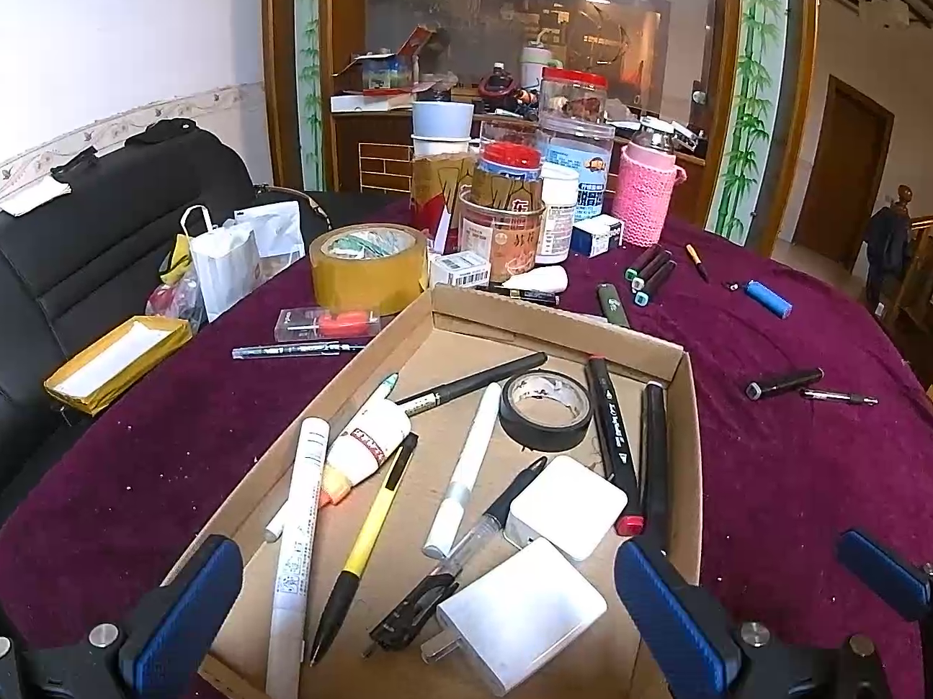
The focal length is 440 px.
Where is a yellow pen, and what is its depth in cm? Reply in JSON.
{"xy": [345, 587], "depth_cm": 19.1}
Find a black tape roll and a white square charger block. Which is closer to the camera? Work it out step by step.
Black tape roll: at (533, 386), depth ≈ 28.5 cm
White square charger block: at (569, 506), depth ≈ 20.2 cm
Depths: 20.2 < 28.5
Answer: white square charger block
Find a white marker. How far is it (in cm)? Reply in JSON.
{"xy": [449, 512], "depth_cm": 21.7}
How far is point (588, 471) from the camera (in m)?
0.217
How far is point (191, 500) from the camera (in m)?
0.232
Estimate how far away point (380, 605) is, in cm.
19.1
